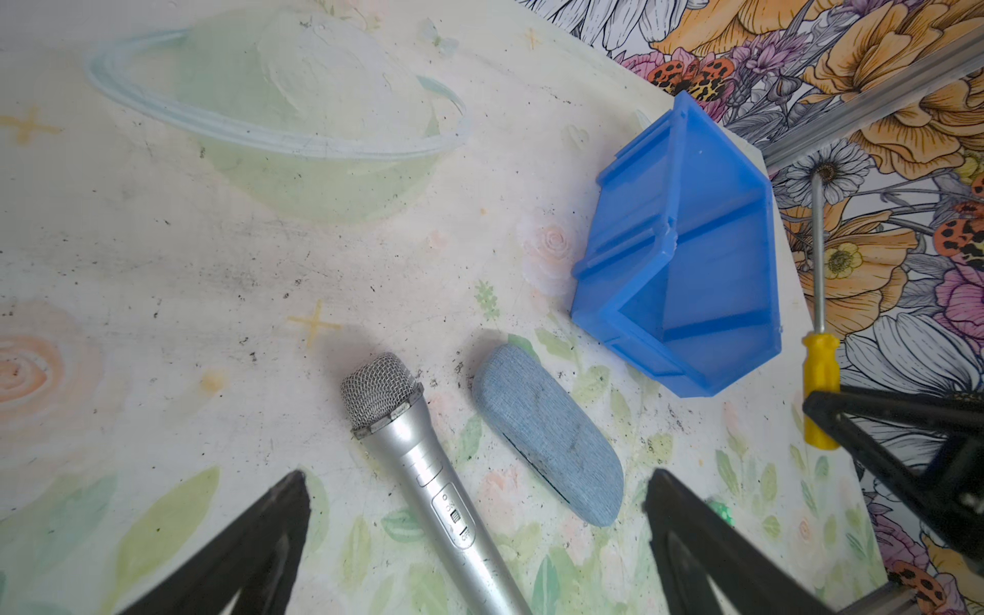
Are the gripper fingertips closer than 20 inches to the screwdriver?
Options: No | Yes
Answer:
Yes
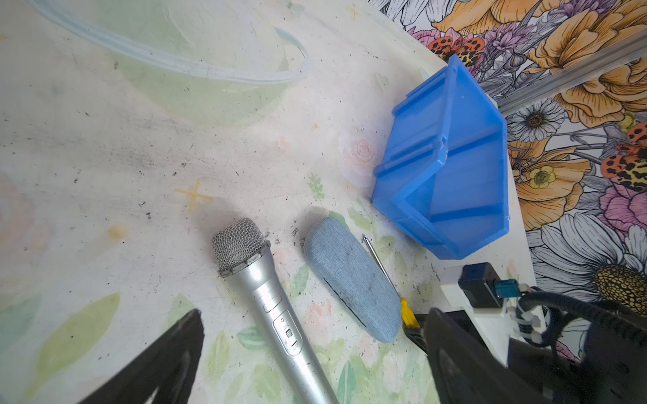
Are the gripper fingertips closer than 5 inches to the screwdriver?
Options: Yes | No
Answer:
No
